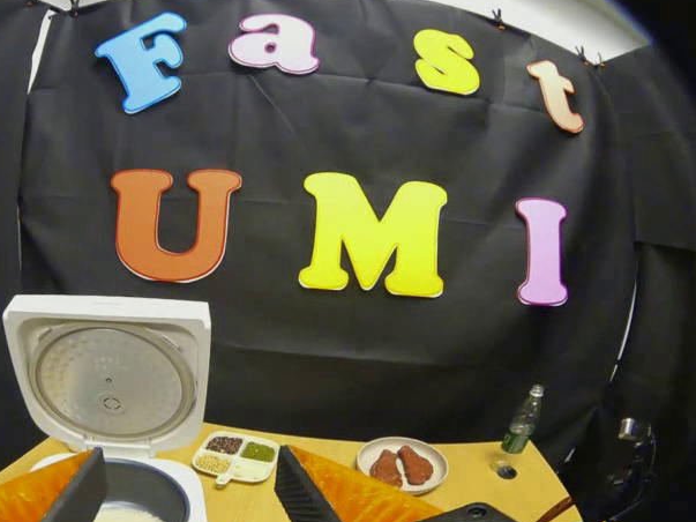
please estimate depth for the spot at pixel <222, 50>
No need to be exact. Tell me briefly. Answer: The depth is 0.75 meters.
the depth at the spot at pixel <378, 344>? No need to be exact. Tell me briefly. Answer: It's about 0.83 meters away.
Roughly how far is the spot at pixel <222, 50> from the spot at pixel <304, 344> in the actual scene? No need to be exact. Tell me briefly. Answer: They're about 0.83 meters apart.
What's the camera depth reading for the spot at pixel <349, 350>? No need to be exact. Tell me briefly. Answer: It's 0.81 meters away.
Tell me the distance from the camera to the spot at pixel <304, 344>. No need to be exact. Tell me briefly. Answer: Somewhere near 0.80 meters.
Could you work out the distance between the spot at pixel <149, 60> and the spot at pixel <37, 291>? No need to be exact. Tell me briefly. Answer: Somewhere around 0.75 meters.
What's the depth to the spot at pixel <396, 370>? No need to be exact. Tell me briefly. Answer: I'd estimate 0.83 meters.
